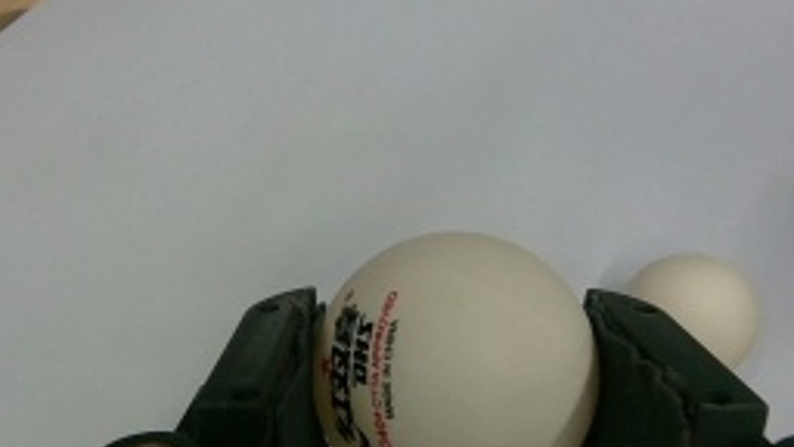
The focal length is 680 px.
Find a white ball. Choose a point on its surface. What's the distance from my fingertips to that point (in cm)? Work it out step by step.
Where the fingertips would meet: at (444, 368), depth ≈ 11.4 cm
White ball: at (690, 284), depth ≈ 19.1 cm
Ahead = object depth - fingertip depth = 19.1 - 11.4 = 7.7 cm
Right of the fingertips ≈ 7.6 cm
Down from the fingertips ≈ -1.9 cm
Total distance = √(ahead² + right² + down²) = √(7.7² + 7.6² + (-1.9)²) = 11.0 cm
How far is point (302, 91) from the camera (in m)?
0.273
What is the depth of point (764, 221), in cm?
24.5
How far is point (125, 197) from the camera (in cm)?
25.0
